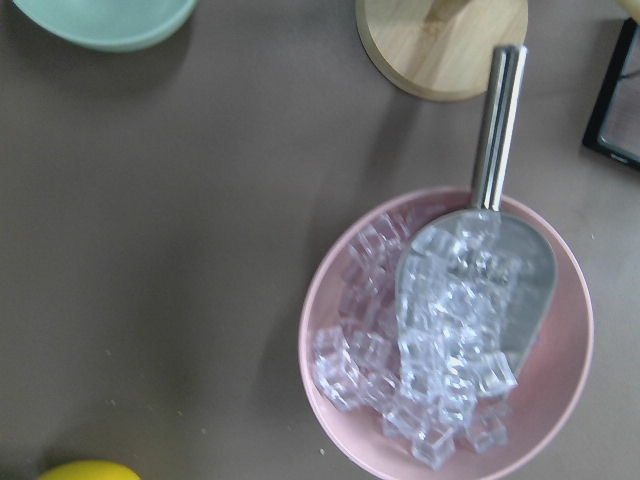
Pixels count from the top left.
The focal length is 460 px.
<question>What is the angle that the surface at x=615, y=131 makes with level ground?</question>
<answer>1 deg.</answer>
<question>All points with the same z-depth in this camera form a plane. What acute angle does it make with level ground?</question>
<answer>9 deg.</answer>
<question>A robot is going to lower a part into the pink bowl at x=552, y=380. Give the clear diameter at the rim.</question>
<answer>19.5 cm.</answer>
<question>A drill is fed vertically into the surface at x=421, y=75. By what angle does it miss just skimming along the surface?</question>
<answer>88 deg.</answer>
